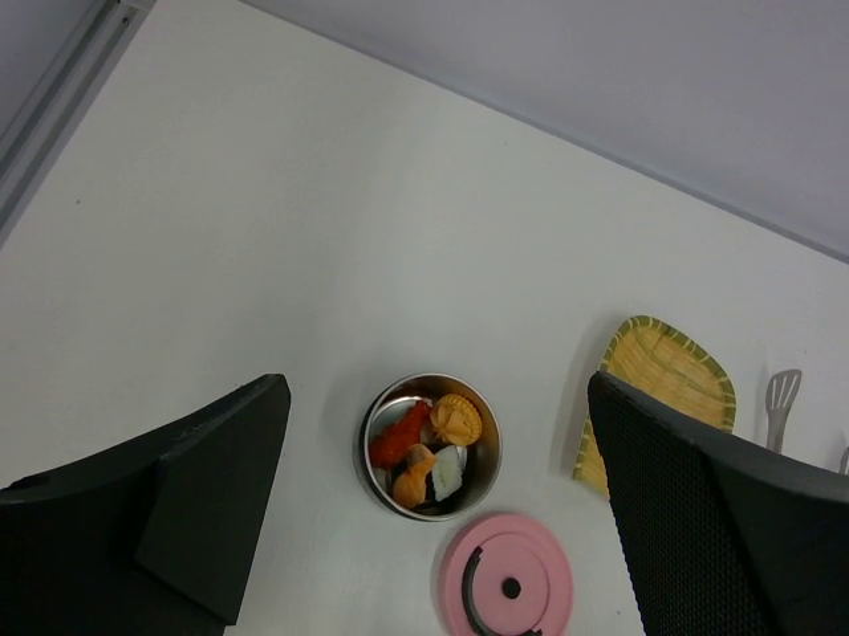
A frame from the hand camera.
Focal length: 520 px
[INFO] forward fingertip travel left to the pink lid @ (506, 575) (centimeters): 4.1
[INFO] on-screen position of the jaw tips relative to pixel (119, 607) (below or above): above
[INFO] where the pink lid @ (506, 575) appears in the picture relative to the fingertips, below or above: below
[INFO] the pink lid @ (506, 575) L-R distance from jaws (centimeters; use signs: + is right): 6.6
